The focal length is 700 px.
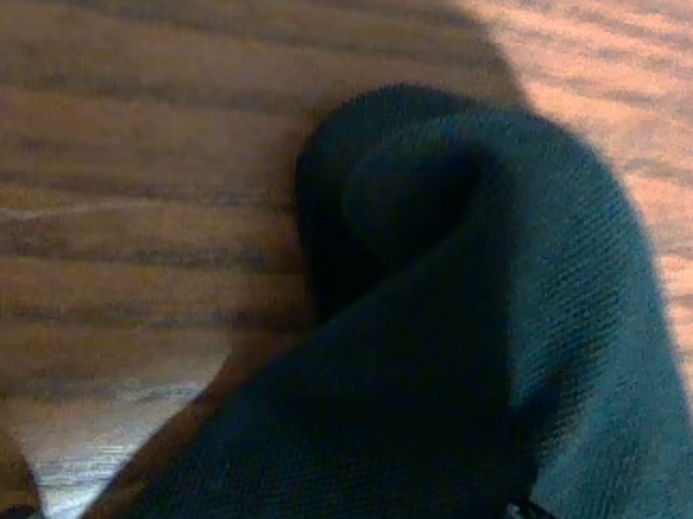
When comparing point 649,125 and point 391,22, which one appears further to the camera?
point 649,125

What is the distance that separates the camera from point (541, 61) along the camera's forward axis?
118 millimetres

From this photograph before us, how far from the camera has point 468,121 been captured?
9.6 centimetres

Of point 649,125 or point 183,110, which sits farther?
point 649,125

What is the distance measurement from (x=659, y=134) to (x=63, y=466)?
11.4 cm

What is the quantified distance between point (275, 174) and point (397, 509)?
0.163ft

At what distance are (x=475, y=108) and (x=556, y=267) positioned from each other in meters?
0.03

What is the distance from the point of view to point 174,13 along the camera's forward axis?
0.301ft

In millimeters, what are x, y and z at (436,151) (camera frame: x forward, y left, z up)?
(94, -11, 14)

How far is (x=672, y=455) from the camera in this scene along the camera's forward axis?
108mm

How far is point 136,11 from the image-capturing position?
0.09 meters

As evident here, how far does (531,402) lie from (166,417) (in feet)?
0.17

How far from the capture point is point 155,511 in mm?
94

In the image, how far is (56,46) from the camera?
0.09 metres

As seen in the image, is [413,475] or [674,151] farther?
[674,151]

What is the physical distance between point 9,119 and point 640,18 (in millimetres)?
103

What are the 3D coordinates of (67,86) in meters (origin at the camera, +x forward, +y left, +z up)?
(0.087, 0.036, 0.022)

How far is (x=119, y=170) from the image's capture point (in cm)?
9.1

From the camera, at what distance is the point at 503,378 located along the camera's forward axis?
10.0 cm

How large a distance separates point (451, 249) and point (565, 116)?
3.9cm

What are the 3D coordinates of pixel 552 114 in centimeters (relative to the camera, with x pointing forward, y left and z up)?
(12.0, -3.3, 2.4)
